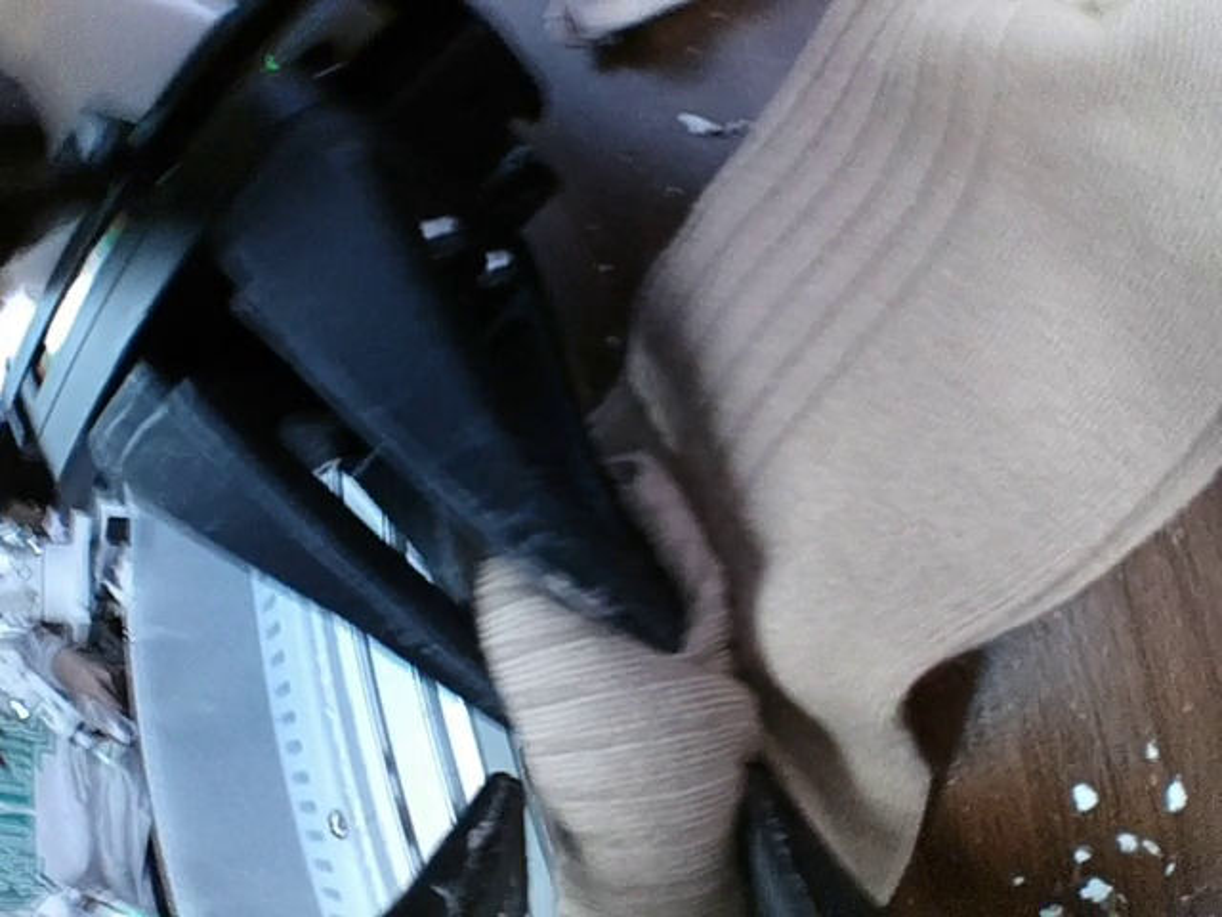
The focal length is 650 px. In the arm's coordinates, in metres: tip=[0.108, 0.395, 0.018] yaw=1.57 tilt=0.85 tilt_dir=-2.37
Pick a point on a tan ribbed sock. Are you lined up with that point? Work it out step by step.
Tan ribbed sock: at (927, 348)
Where the gripper would land if it went straight down: (630, 803)
Error right in the picture ≈ 0.047 m
Error up in the picture ≈ 0.065 m
Picture right, in the arm's axes = (cos(yaw), sin(yaw)) = (cos(1.57), sin(1.57)) = (0.001, 1.000)
Picture up, in the arm's axes = (-sin(yaw), cos(yaw)) = (-1.000, 0.001)
Move = error right · picture right + error up · picture up = 0.047 · (0.001, 1.000) + 0.065 · (-1.000, 0.001) = (-0.065, 0.047) m
New position = tip + move = (0.108, 0.395) + (-0.065, 0.047) = (0.043, 0.442) m
Distance to move = √((-0.065)² + 0.047²) = 0.080 m
Lined up (within 0.02 m)? 0.080 ≥ 0.02, so no
